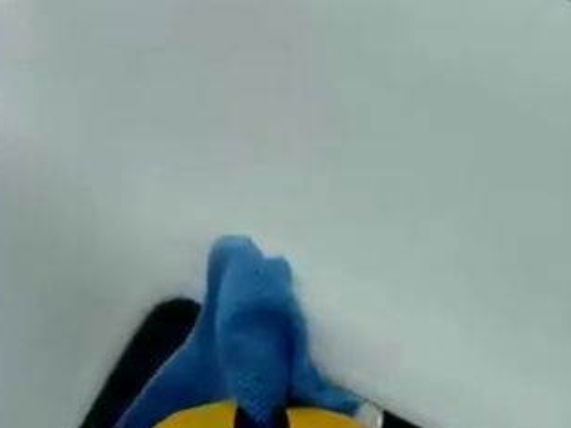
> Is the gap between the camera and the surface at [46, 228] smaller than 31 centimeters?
yes
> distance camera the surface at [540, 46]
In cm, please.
17.9 centimeters
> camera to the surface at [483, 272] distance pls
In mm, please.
143 millimeters
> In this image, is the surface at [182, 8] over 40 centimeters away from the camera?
no
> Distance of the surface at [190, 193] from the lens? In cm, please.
16.5 centimeters
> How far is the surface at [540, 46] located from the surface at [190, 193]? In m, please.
0.216 meters
